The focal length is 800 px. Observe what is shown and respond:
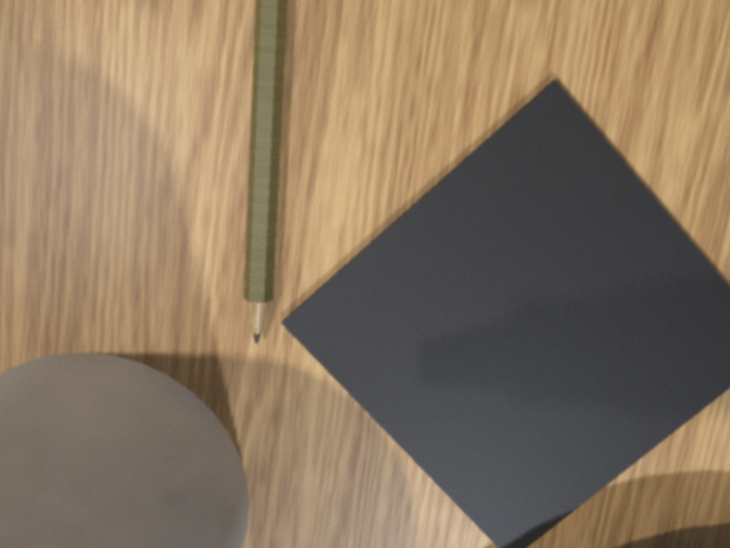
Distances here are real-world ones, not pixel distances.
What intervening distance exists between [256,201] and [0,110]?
0.233 feet

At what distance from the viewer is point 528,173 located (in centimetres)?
20.7

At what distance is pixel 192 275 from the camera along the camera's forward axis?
0.218m

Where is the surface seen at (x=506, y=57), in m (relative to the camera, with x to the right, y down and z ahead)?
(0.036, -0.056, 0.203)

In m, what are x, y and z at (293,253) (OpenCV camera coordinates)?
(-0.019, -0.006, 0.216)

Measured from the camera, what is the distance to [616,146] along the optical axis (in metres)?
0.207

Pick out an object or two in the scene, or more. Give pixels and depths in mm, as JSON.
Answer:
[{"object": "tile", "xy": [531, 324], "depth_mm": 216}, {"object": "pencil", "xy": [266, 107], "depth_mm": 200}]

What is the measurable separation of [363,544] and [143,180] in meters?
0.121

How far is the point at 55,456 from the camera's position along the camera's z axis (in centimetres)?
16.8

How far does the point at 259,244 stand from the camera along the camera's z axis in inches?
8.19

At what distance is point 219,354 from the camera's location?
0.223 metres

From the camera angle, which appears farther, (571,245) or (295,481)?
(295,481)

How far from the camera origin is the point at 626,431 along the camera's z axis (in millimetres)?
222

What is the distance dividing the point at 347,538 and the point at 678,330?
111mm

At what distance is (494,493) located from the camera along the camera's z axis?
228 mm

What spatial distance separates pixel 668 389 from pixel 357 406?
8.6 centimetres
